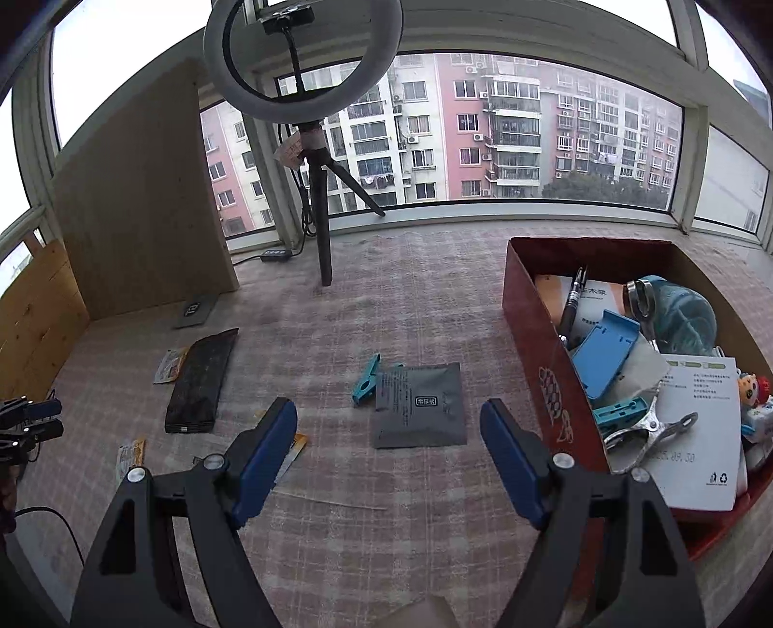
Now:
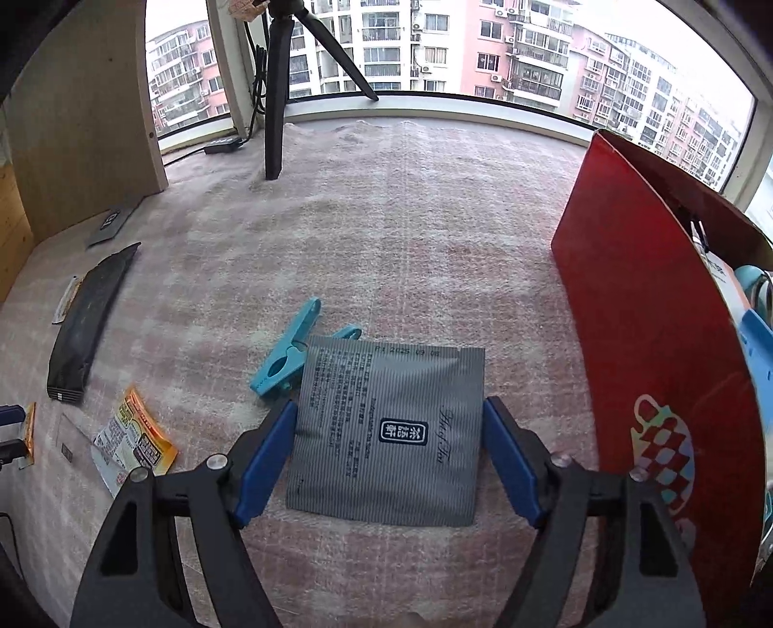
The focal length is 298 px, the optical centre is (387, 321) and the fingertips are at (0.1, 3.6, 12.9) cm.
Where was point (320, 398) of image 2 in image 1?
[386, 392]
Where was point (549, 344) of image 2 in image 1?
[501, 360]
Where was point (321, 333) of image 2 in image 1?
[382, 368]
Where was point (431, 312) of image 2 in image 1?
[436, 354]
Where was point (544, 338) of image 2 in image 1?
[498, 357]
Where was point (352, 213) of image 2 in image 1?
[386, 306]
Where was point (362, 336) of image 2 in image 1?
[403, 367]
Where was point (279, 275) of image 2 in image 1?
[351, 345]
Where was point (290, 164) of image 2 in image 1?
[336, 273]
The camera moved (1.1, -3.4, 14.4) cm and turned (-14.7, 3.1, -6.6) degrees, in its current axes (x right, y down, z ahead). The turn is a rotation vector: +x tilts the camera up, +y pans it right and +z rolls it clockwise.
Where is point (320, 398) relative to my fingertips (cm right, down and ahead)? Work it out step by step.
Same point in image 1: (386, 392)
Lens distortion: small
With the camera's turn undone = (386, 392) rotated by (14.7, -3.1, 6.6) degrees = (366, 313)
Parallax in y = 313 - 398 = -85 px
Pixels from centre = 313 - 321 = -8 px
Depth = (focal length · move down - pixels from centre · move ahead) / parallax = (298 · (-3.4) - (-8) · 14.4) / (-85) = (-1013.2 - (-115.2)) / (-85) = -898 / (-85) = 10.6 cm
Right of the camera ≈ -2.5 cm
Down from the camera ≈ 2.8 cm
Offset = (right, down, depth) - fingertips = (-2.5, 2.8, 10.6) - (0.1, 3.6, 12.9) = (-2.6, -0.8, -2.3) cm
Between the fingers? maybe
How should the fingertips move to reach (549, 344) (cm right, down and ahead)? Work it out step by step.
Same point in image 1: (501, 360)
Lens distortion: too large to triangulate
Depth ≈ 13.6 cm
Right of the camera ≈ 8.3 cm
Down from the camera ≈ 1.2 cm
Offset = (right, down, depth) - fingertips = (8.3, 1.2, 13.6) - (0.1, 3.6, 12.9) = (8.2, -2.4, 0.7) cm
Between the fingers? no
